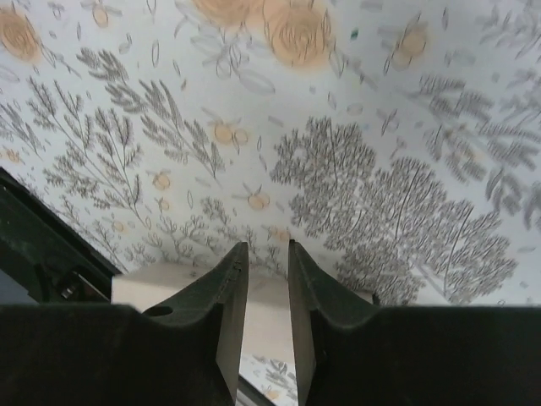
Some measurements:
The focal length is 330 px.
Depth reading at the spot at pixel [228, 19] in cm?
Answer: roughly 16.0 cm
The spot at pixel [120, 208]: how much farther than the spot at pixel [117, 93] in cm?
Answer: roughly 5.2 cm
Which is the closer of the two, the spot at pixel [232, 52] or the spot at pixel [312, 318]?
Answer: the spot at pixel [312, 318]
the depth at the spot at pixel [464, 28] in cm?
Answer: roughly 13.6 cm
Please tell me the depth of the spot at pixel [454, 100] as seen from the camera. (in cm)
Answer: roughly 15.1 cm
